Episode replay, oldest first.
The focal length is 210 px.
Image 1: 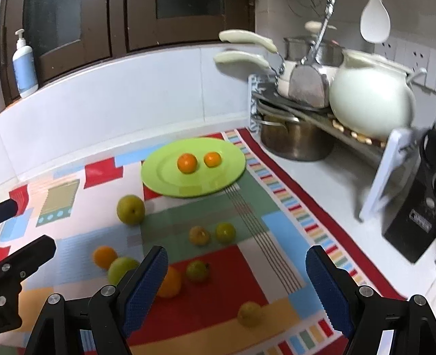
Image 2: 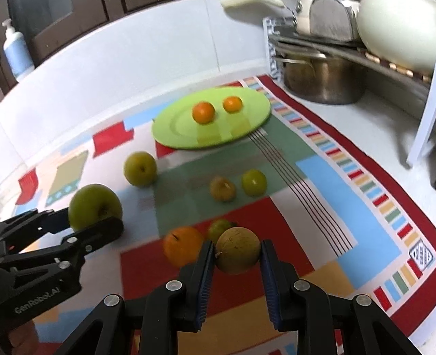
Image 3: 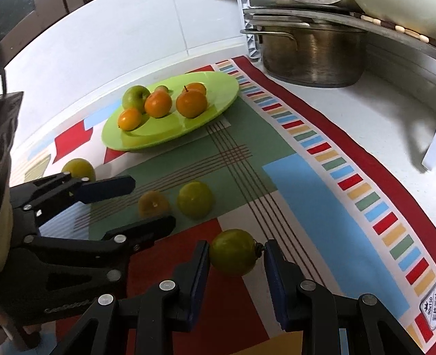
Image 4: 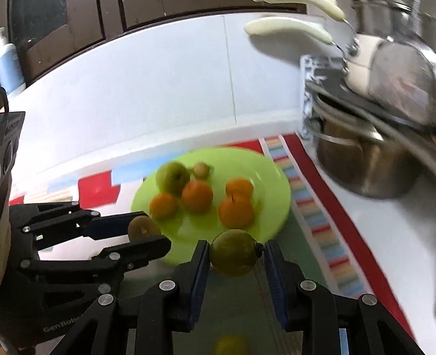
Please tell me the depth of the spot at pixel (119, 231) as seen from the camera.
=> Maybe 159 millimeters.
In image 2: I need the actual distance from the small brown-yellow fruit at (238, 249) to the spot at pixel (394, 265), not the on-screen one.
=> About 171 millimeters.
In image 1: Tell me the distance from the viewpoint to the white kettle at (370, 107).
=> Around 224 millimeters.
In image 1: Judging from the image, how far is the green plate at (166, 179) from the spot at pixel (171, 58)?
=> 283 millimeters
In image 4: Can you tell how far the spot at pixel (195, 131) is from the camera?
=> Looks like 373 millimeters.
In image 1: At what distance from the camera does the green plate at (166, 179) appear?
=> About 413 millimeters from the camera.
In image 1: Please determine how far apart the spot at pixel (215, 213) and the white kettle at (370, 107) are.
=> Straight line: 291 millimeters.
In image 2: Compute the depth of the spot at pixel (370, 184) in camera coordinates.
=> That's 210 millimeters.
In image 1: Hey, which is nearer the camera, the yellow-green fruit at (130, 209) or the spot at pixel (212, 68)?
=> The yellow-green fruit at (130, 209), I think.
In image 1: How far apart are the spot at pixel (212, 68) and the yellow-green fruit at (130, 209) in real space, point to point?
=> Somewhere around 384 millimeters.
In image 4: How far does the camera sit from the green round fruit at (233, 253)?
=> Estimated at 106 millimeters.
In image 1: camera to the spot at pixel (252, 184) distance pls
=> 397 millimeters or so.
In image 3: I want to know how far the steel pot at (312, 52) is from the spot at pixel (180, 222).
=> Close to 284 millimeters.
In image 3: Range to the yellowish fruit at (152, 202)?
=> It's roughly 160 millimeters from the lens.
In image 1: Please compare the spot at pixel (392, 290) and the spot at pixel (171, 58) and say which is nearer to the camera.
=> The spot at pixel (392, 290) is in front.
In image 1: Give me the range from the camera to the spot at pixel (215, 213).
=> The depth is 338 millimeters.
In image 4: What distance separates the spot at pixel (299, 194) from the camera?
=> Depth: 276 millimeters.
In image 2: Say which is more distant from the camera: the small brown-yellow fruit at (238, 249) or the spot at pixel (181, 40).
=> The spot at pixel (181, 40).
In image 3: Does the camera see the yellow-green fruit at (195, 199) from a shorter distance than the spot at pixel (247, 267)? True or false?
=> False.
